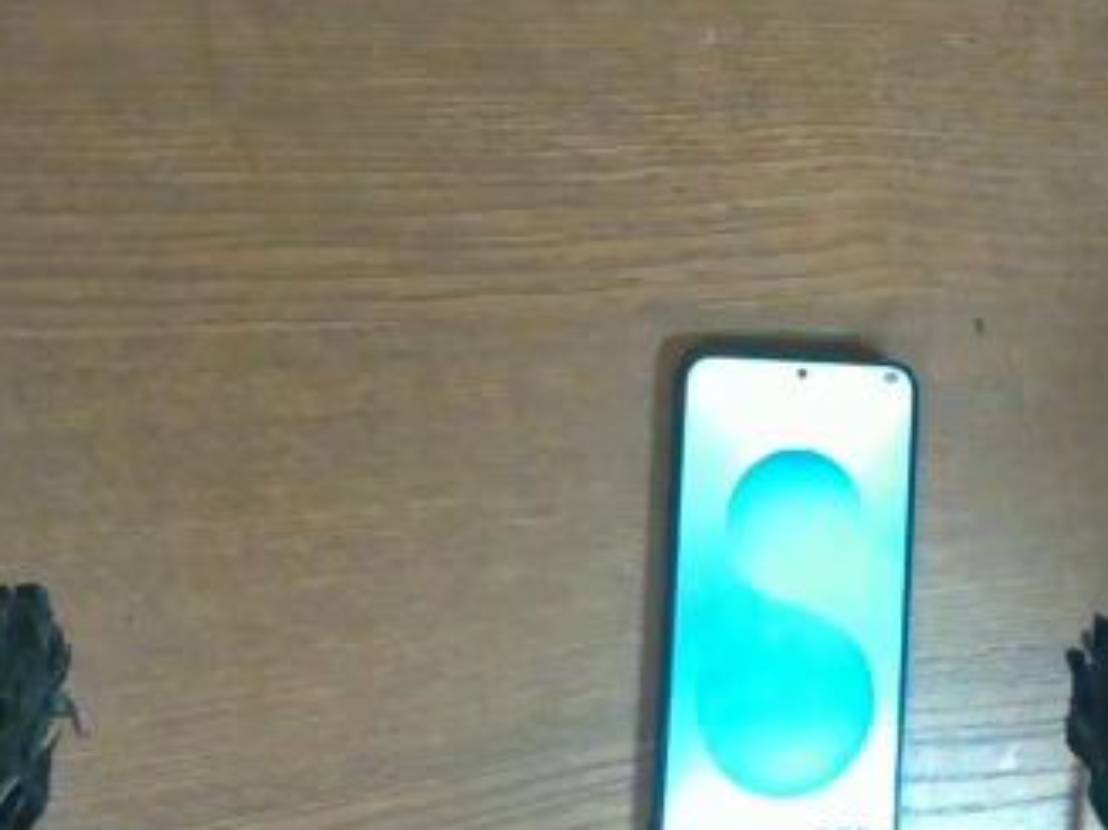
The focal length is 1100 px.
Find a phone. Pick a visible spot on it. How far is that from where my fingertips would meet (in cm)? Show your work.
Where the fingertips would meet: pixel (580, 669), depth ≈ 9.5 cm
Phone: pixel (787, 425), depth ≈ 33.3 cm
Forward = object depth − fingertip depth = 33.3 − 9.5 = 23.8 cm
Right of the fingertips ≈ 6.0 cm
Down from the fingertips ≈ 1.0 cm
Straight-line distance = √(forward² + right² + down²) = √(23.8² + 6.0² + 1.0²) = 24.6 cm
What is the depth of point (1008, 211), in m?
0.364
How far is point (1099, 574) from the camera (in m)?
0.361
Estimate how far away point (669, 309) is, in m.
0.338
